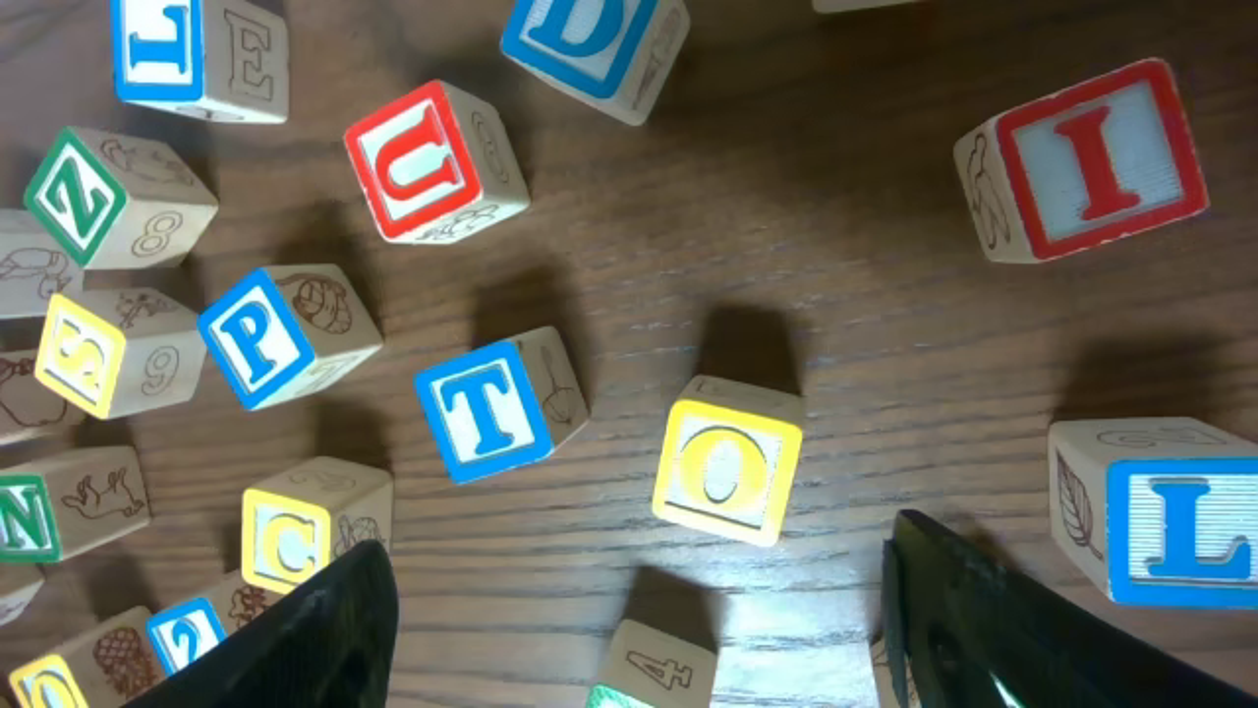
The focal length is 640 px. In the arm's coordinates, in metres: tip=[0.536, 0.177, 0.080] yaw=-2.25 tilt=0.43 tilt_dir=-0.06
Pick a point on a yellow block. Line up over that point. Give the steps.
Yellow block: at (718, 433)
Where the gripper would land: (682, 484)
Error right in the picture ≈ 0.008 m
Error up in the picture ≈ 0.013 m
Picture right, in the arm's axes = (cos(yaw), sin(yaw)) = (cos(-2.25), sin(-2.25)) = (-0.628, -0.778)
Picture up, in the arm's axes = (-sin(yaw), cos(yaw)) = (0.778, -0.628)
Move = error right · picture right + error up · picture up = 0.008 · (-0.628, -0.778) + 0.013 · (0.778, -0.628) = (0.005, -0.014) m
Goal = tip + move = (0.536, 0.177) + (0.005, -0.014) = (0.541, 0.163) m
Distance to move = √(0.005² + (-0.014)²) = 0.015 m
Lined up before the move (within 0.02 m)? 0.015 < 0.02, so yes
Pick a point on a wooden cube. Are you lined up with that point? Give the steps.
Wooden cube: at (1076, 166)
Where the gripper would land: (682, 484)
Error right in the picture ≈ 0.074 m
Error up in the picture ≈ 0.067 m
Picture right, in the arm's axes = (cos(yaw), sin(yaw)) = (cos(-2.25), sin(-2.25)) = (-0.628, -0.778)
Picture up, in the arm's axes = (-sin(yaw), cos(yaw)) = (0.778, -0.628)
Move = error right · picture right + error up · picture up = 0.074 · (-0.628, -0.778) + 0.067 · (0.778, -0.628) = (0.006, -0.100) m
Goal = tip + move = (0.536, 0.177) + (0.006, -0.100) = (0.542, 0.077) m
Distance to move = √(0.006² + (-0.100)²) = 0.100 m
Lined up (within 0.02 m)? 0.100 ≥ 0.02, so no
